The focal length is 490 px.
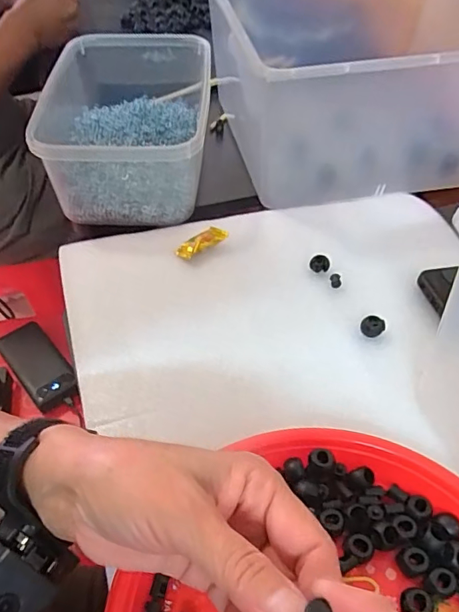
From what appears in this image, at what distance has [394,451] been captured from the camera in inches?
12.18

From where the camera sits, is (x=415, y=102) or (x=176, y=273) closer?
(x=176, y=273)

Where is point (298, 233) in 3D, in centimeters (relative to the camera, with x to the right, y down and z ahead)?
(6.6, -6.5, 50.2)

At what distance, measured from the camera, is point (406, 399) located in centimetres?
37.0

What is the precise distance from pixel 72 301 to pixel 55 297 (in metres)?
0.53

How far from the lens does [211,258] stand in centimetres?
47.7

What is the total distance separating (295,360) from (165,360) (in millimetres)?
105

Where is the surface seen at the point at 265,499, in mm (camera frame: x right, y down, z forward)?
(15, 80, 189)

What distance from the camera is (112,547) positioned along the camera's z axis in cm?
19.3

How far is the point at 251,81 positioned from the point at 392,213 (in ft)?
0.81

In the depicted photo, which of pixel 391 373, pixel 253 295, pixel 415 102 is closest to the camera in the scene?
pixel 391 373

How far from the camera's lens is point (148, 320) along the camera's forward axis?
42.0 centimetres

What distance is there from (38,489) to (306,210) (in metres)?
0.41

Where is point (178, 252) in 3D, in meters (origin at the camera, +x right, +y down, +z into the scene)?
(-0.049, -0.046, 0.475)

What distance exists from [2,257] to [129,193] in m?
0.49

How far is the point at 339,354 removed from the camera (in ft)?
1.29

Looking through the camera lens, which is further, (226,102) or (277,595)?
(226,102)

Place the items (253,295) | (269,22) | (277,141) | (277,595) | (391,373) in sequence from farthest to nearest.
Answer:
(269,22) → (277,141) → (253,295) → (391,373) → (277,595)

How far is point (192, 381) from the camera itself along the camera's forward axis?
15.01 inches

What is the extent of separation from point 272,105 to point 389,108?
14.0cm

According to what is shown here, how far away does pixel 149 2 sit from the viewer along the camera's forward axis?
82.8 centimetres

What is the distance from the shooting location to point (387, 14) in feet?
2.35

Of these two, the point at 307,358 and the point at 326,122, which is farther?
the point at 326,122
